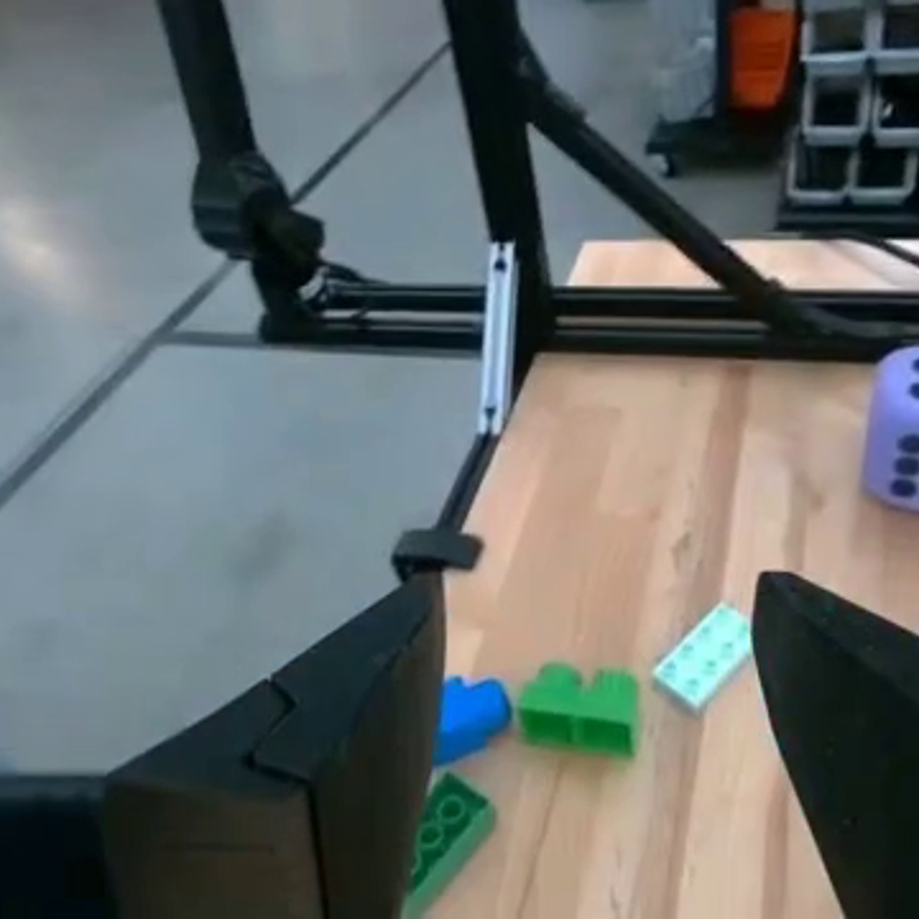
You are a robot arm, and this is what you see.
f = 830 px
Tell me the width of the green brick seen at [578, 716] in the real world. Measure in metres. Tell me briefly.
Answer:
I'd estimate 0.038 m.
how big is the green brick seen at [578, 716] lengthwise
Measure in metres. Tell me briefly.
Answer:
Approximately 0.062 m.
